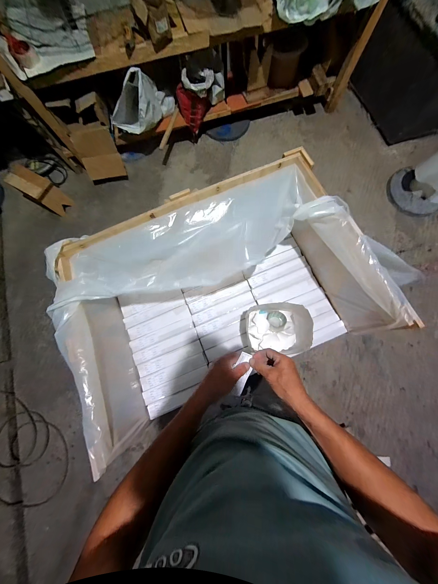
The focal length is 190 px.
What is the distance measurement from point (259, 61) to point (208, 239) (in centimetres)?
163.7

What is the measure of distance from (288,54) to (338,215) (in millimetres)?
1641

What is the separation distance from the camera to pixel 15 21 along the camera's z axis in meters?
1.000

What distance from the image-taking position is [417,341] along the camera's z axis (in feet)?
4.507

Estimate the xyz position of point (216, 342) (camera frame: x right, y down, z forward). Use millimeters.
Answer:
(-12, 237, 909)

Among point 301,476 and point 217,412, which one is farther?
point 217,412

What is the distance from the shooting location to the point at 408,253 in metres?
1.512

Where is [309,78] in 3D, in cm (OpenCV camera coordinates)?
(74.0, -173.9, 157.8)

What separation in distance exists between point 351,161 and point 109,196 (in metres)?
2.111

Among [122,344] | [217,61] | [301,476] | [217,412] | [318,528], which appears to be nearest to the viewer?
[318,528]

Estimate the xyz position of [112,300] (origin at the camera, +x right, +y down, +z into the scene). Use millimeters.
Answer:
(-495, 38, 899)

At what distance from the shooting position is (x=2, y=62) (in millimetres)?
1006

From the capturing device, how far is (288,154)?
763 mm

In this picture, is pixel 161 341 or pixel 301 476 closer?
pixel 301 476

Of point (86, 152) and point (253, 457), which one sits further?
point (86, 152)

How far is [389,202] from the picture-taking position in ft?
5.124

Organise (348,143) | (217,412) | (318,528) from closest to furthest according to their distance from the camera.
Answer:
(318,528) → (217,412) → (348,143)

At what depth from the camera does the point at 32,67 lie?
42.10 inches

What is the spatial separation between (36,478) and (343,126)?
3748 millimetres

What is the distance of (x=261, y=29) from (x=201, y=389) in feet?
6.433

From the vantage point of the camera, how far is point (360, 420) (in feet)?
4.162

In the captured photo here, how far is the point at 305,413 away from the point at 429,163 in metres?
2.089

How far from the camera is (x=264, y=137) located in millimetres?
1740
